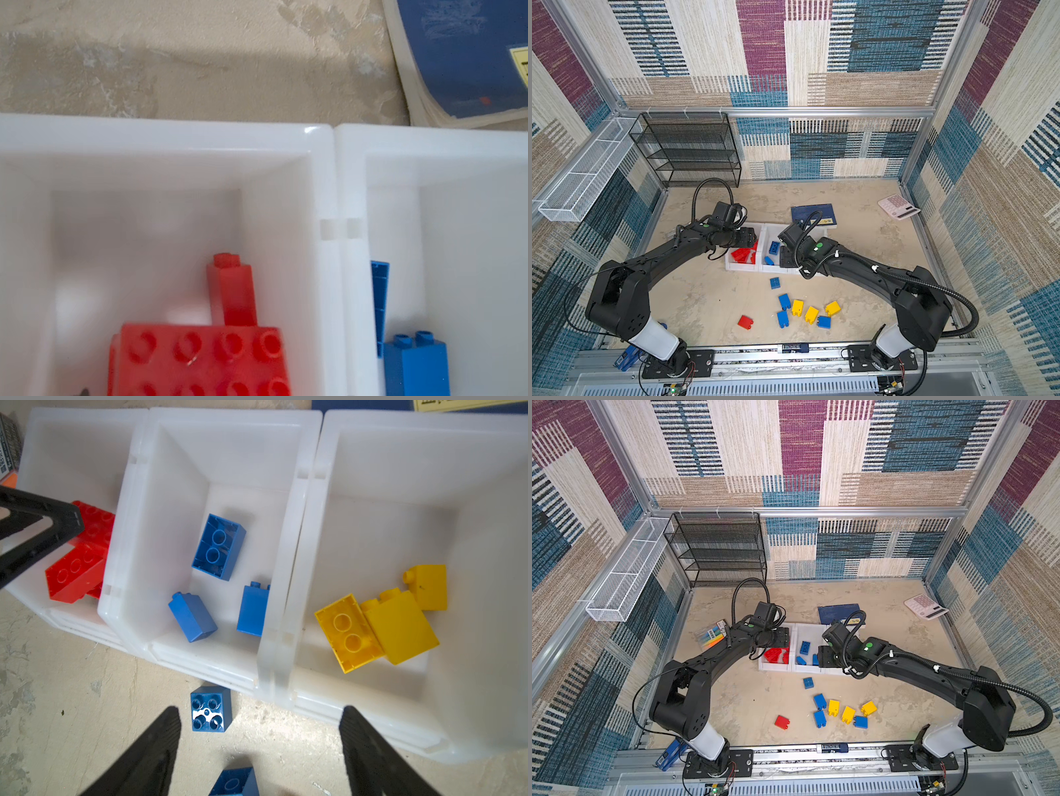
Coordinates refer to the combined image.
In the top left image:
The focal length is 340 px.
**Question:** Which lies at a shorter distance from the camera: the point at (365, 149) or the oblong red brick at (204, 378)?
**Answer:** the oblong red brick at (204, 378)

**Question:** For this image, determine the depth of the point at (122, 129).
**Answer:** 4.0in

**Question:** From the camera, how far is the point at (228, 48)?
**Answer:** 8.1in

